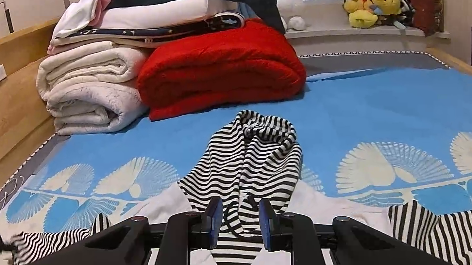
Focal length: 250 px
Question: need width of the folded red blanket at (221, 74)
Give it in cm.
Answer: 24.9 centimetres

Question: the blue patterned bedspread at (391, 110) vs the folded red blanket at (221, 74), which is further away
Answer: The folded red blanket

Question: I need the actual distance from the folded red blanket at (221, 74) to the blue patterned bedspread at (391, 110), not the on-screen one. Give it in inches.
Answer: 21.0 inches

